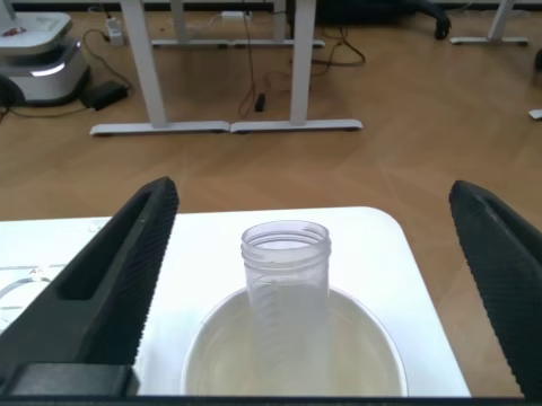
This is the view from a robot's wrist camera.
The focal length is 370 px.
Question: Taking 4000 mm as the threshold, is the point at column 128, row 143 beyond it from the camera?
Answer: No.

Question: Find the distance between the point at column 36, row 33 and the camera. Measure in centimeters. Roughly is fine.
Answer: 167 cm.

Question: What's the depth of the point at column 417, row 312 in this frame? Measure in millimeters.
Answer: 238 mm.

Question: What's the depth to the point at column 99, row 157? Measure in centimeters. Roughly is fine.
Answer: 150 cm.

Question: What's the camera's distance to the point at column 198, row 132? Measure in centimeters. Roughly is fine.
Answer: 163 cm.

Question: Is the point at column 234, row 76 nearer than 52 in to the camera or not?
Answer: No.

